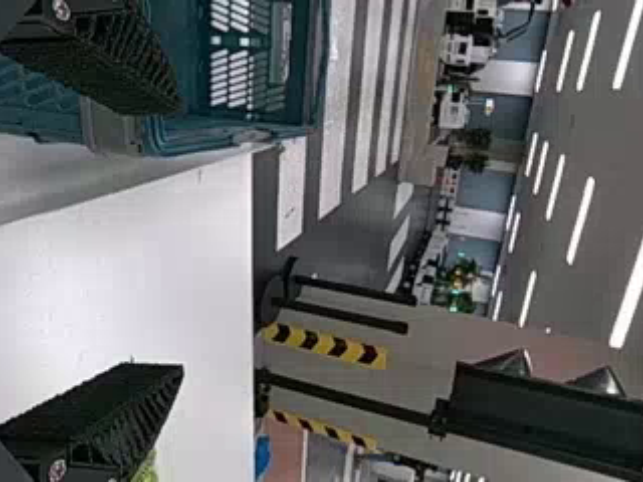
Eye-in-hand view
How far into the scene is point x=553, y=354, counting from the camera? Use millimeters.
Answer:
~2695mm
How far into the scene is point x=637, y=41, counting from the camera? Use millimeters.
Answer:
~4839mm
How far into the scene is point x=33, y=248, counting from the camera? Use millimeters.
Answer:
~386mm
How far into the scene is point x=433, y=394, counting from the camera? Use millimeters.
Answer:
~2549mm
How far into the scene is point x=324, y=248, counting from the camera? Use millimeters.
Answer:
~3774mm
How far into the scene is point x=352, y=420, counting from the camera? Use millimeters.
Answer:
~2780mm
